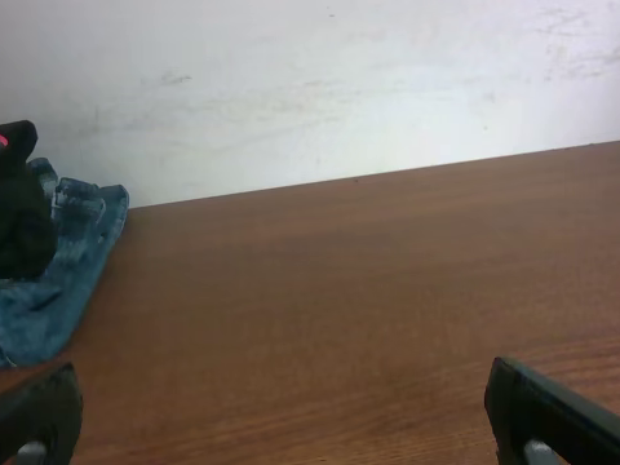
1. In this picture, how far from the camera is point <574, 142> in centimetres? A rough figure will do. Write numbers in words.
seventy-one centimetres
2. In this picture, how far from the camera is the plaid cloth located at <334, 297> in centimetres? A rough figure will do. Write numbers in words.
not in the image
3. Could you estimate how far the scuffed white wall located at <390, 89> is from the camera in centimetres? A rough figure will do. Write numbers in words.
sixty-one centimetres
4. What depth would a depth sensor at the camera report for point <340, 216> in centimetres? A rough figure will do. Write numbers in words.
fifty-five centimetres
